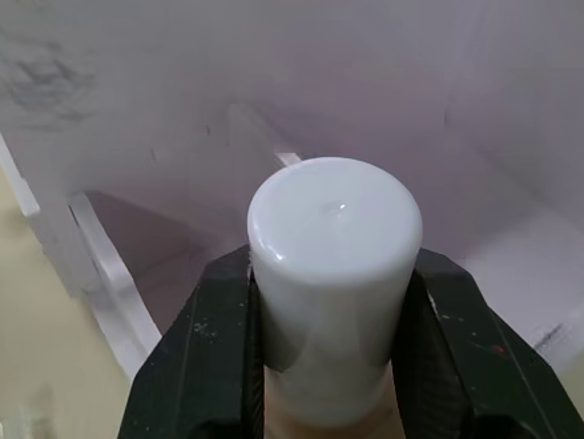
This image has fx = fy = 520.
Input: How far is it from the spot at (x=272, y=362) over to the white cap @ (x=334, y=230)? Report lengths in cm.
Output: 2.7 cm
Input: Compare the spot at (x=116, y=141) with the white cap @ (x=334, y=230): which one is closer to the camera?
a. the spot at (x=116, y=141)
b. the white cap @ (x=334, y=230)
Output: b
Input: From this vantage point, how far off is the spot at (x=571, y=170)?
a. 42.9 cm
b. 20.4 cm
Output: b
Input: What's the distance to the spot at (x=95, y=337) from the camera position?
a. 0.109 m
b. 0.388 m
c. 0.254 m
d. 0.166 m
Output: d
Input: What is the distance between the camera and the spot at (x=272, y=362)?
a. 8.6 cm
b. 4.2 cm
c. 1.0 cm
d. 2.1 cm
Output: a
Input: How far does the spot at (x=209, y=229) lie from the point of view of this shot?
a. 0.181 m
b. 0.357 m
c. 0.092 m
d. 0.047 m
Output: a
